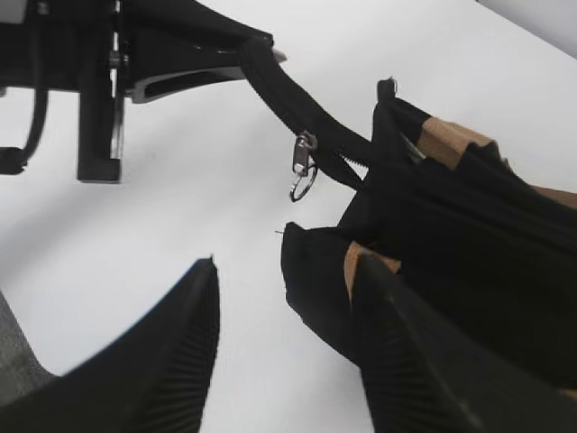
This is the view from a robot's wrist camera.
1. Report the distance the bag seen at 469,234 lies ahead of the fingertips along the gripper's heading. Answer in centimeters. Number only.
8.0
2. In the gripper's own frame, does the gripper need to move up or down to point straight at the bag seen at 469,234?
down
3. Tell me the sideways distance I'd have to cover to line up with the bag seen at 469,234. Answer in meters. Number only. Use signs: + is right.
+0.087
